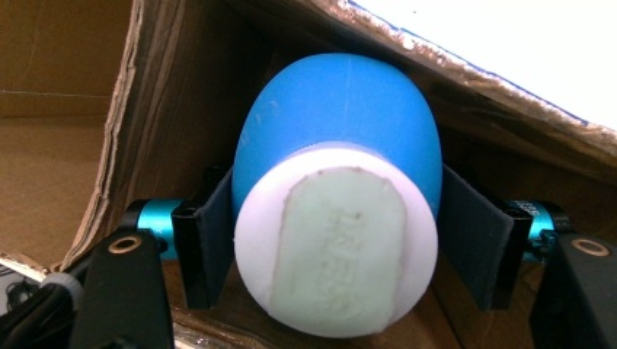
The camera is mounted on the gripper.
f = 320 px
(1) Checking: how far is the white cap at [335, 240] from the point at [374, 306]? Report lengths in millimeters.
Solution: 16 mm.
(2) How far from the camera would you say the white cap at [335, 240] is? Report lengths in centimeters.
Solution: 6.2 cm.
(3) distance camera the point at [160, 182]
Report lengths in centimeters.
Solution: 11.9 cm.
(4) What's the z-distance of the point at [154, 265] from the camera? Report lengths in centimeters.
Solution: 6.2 cm.
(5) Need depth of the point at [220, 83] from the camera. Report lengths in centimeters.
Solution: 14.4 cm.
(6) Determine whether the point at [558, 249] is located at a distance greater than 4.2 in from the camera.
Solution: No.
